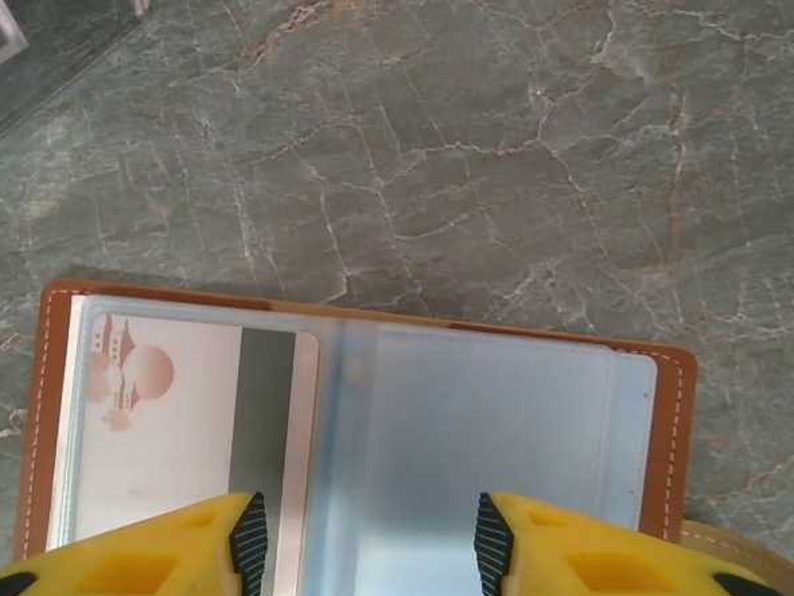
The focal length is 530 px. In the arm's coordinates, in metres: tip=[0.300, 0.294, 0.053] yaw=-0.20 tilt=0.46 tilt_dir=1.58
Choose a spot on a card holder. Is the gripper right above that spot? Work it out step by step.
Card holder: pixel (512, 416)
Going straight down, the gripper lands at: (382, 473)
Offset right in the picture ≈ 0.029 m
Offset up in the picture ≈ 0.013 m
Picture right, in the arm's axes = (cos(yaw), sin(yaw)) = (cos(-0.20), sin(-0.20)) = (0.980, -0.199)
Picture up, in the arm's axes = (-sin(yaw), cos(yaw)) = (0.199, 0.980)
Move = offset right × picture right + offset up × picture up = 0.029 × (0.980, -0.199) + 0.013 × (0.199, 0.980) = (0.031, 0.007) m
New position = tip + move = (0.300, 0.294) + (0.031, 0.007) = (0.331, 0.301) m
Distance to move = √(0.031² + 0.007²) = 0.032 m
Lined up (within 0.02 m)? 0.032 ≥ 0.02, so no
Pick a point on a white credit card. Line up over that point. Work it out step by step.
White credit card: pixel (174, 416)
Going straight down, the gripper lands at: (382, 473)
Offset right in the picture ≈ -0.049 m
Offset up in the picture ≈ 0.012 m
Picture right, in the arm's axes = (cos(yaw), sin(yaw)) = (cos(-0.20), sin(-0.20)) = (0.980, -0.199)
Picture up, in the arm's axes = (-sin(yaw), cos(yaw)) = (0.199, 0.980)
Move = offset right × picture right + offset up × picture up = -0.049 × (0.980, -0.199) + 0.012 × (0.199, 0.980) = (-0.046, 0.022) m
New position = tip + move = (0.300, 0.294) + (-0.046, 0.022) = (0.254, 0.316) m
Distance to move = √((-0.046)² + 0.022²) = 0.051 m
Lined up before moving (within 0.02 m)? 0.051 ≥ 0.02, so no
